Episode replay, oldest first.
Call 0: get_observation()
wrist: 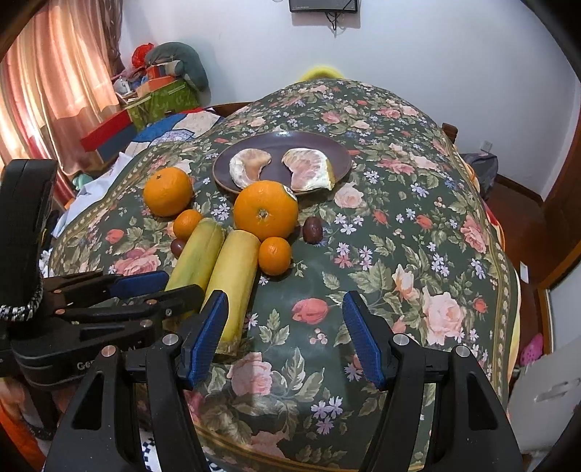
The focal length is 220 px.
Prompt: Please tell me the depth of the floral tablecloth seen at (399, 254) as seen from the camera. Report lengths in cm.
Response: Estimated at 20 cm.

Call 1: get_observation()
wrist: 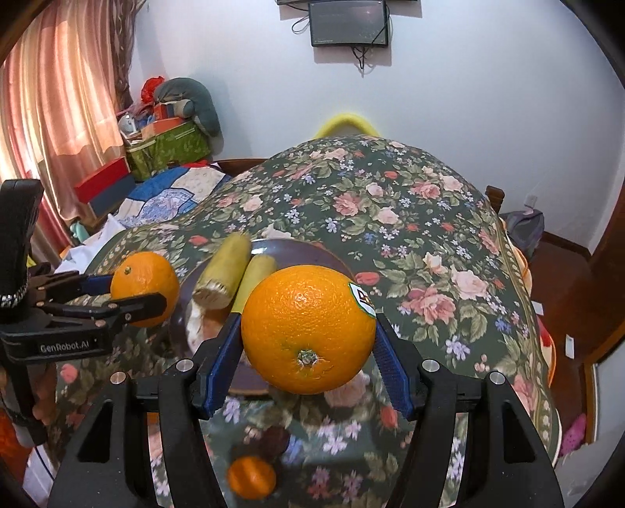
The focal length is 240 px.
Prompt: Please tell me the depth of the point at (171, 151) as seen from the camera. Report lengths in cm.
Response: I'd estimate 123 cm.

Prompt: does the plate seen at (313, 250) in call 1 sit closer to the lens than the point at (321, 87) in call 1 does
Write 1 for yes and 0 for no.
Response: 1

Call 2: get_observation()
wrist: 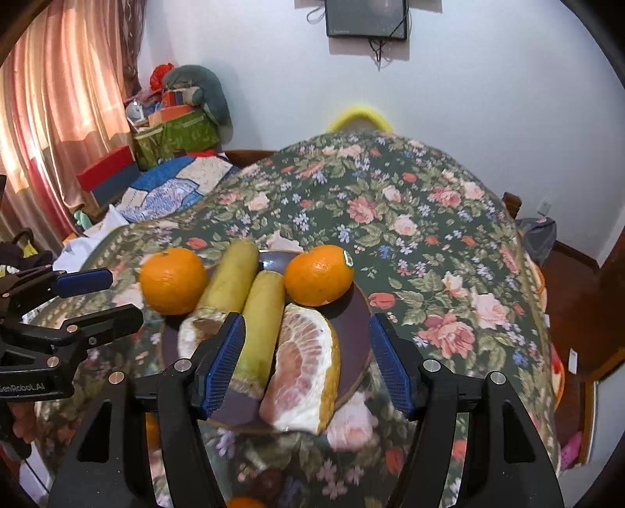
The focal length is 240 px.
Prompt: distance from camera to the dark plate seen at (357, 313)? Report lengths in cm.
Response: 21 cm, roughly.

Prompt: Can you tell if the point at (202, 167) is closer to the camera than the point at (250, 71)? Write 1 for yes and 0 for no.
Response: 1

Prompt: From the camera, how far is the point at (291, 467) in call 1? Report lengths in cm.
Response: 13 cm or so.

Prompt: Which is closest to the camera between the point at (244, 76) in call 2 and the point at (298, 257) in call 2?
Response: The point at (298, 257) in call 2, I think.

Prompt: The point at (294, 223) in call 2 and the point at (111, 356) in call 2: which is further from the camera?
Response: The point at (294, 223) in call 2, it's more distant.

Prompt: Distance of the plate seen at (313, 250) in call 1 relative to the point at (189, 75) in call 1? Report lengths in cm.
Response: Roughly 180 cm.

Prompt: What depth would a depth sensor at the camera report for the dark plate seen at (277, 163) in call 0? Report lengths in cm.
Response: I'd say 32 cm.

